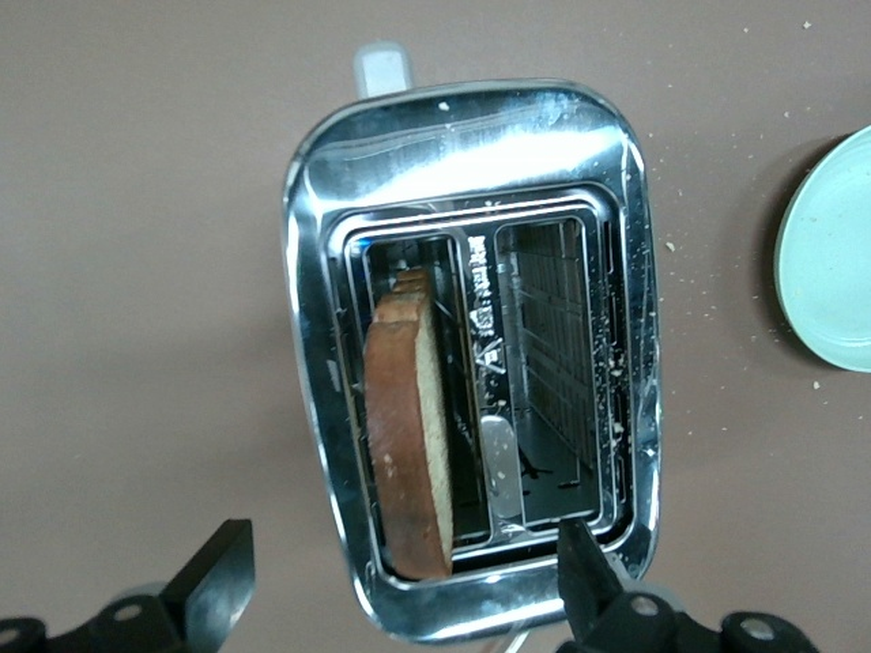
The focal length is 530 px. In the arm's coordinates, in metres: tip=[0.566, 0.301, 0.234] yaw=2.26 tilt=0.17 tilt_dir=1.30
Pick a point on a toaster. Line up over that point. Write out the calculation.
Toaster: pixel (470, 347)
Going straight down, the gripper lands at: (405, 512)
Error right in the image ≈ 0.030 m
Error up in the image ≈ 0.041 m
Image right, in the arm's axes = (cos(yaw), sin(yaw)) = (cos(2.26), sin(2.26)) = (-0.636, 0.772)
Image up, in the arm's axes = (-sin(yaw), cos(yaw)) = (-0.772, -0.636)
Move = error right × image right + error up × image up = 0.030 × (-0.636, 0.772) + 0.041 × (-0.772, -0.636) = (-0.051, -0.003) m
New position = tip + move = (0.566, 0.301) + (-0.051, -0.003) = (0.515, 0.298) m
Distance to move = √((-0.051)² + (-0.003)²) = 0.051 m
Lined up already (within 0.02 m)? 0.051 ≥ 0.02, so no
